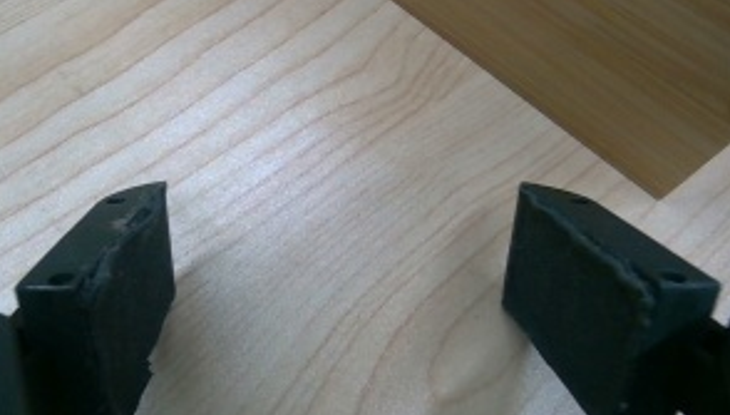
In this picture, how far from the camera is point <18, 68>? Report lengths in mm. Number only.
121
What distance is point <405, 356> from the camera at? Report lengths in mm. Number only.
99
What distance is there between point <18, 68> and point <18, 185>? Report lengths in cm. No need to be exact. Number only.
3
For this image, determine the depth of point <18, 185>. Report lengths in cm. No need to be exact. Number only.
11
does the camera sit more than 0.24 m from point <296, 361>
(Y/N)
N.
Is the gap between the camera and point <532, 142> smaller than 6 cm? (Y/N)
N.
